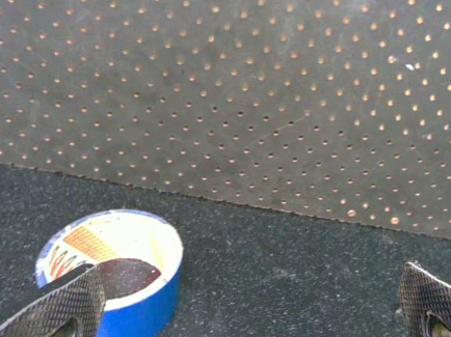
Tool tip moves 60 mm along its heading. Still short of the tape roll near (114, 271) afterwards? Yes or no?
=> yes
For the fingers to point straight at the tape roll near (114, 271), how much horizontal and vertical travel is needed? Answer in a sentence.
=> Lining the jaws up with the tape roll near (114, 271) requires a translation of 108 mm to the left and 121 mm down.
